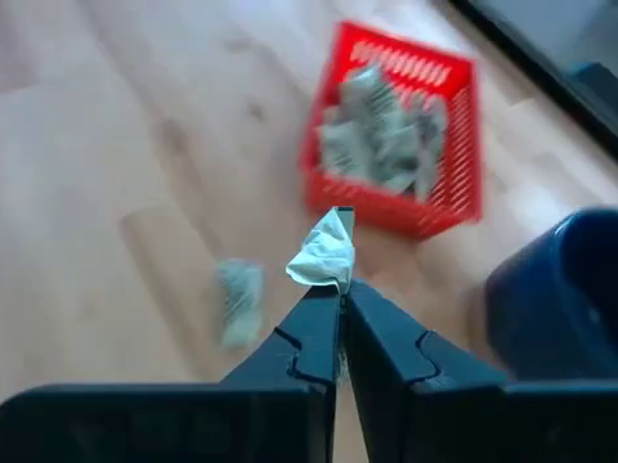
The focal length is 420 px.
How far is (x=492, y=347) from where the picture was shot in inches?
9.65

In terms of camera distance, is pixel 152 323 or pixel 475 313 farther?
pixel 475 313

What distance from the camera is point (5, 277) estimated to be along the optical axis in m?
0.23

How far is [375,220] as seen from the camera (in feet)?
0.92

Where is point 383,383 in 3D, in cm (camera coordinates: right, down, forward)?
(1.3, 2.7, 7.3)

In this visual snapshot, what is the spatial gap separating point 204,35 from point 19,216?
0.693 ft

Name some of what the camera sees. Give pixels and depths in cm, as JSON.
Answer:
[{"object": "red basket", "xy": [456, 143], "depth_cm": 30.4}]

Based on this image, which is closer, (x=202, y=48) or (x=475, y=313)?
(x=475, y=313)

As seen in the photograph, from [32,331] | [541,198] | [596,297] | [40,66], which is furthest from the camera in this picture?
[541,198]

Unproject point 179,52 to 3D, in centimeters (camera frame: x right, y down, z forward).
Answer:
(-10.7, -14.8, 34.3)

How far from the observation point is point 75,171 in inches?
10.67

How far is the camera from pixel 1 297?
225mm

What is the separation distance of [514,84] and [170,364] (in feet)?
1.31

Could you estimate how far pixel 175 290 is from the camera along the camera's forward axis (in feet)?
0.81

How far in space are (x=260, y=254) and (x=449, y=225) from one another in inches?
4.71

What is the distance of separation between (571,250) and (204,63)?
300 mm

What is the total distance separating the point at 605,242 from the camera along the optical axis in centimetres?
24.3

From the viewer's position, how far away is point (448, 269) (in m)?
0.29
